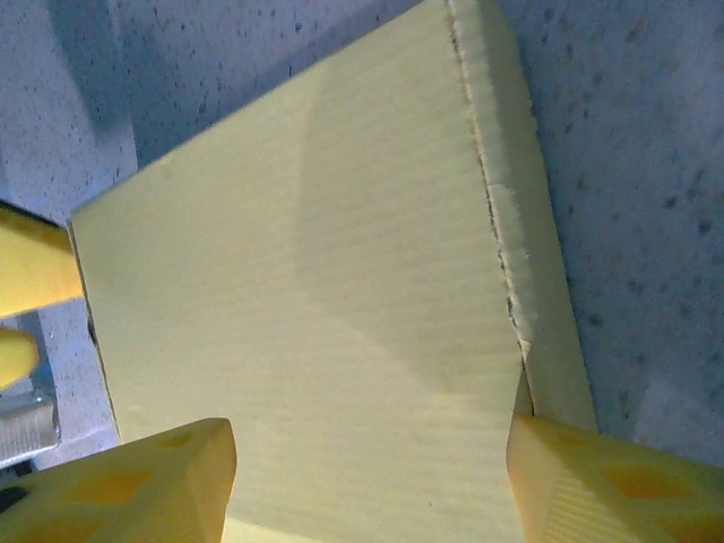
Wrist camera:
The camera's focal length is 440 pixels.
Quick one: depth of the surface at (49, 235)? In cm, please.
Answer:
21
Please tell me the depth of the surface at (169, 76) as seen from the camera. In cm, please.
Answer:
21
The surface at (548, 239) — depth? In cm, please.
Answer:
11
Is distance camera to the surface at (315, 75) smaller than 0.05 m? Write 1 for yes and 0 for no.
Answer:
0
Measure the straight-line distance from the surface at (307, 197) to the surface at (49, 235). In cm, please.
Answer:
17
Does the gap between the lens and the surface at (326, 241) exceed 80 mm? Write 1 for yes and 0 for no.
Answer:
1
